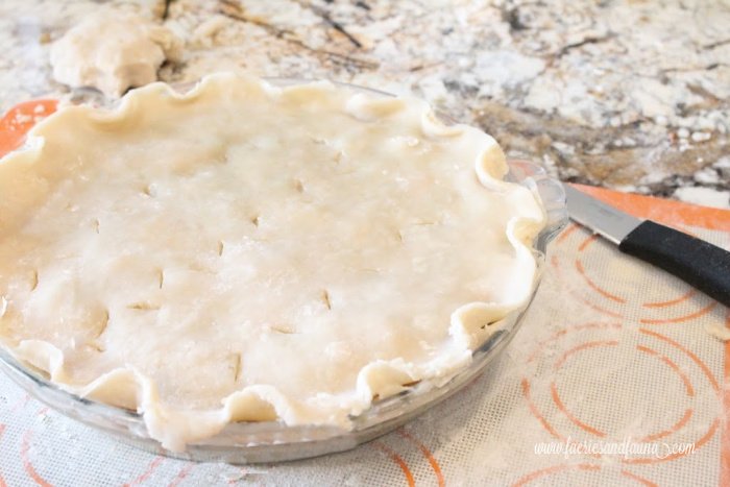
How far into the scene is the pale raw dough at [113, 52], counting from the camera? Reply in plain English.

The pale raw dough at [113, 52] appears at a camera distance of 734 mm.

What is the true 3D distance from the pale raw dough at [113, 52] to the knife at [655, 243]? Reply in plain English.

From the pale raw dough at [113, 52] to the knife at [655, 243] it is 364 mm.

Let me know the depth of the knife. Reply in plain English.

The knife appears at a camera distance of 599 mm.

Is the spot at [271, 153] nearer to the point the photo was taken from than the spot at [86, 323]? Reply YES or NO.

NO

